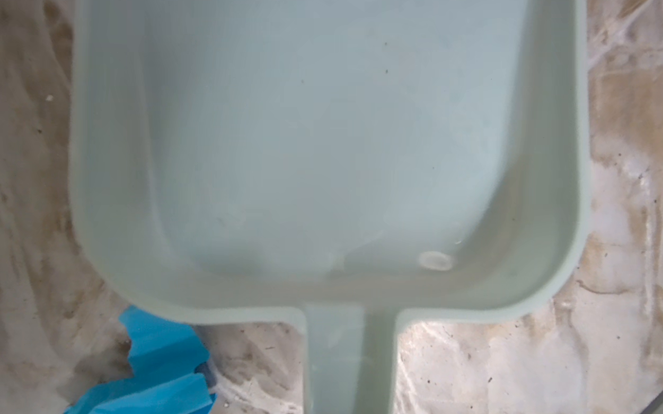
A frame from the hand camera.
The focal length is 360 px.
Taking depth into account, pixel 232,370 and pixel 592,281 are 14 centimeters apart.
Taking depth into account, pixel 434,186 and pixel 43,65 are 13 centimeters apart.
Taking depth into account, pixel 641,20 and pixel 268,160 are 13 centimeters apart.
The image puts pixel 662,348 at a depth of 13 centimeters.
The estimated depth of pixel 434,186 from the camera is 11 centimeters.
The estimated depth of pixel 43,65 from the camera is 12 centimeters.
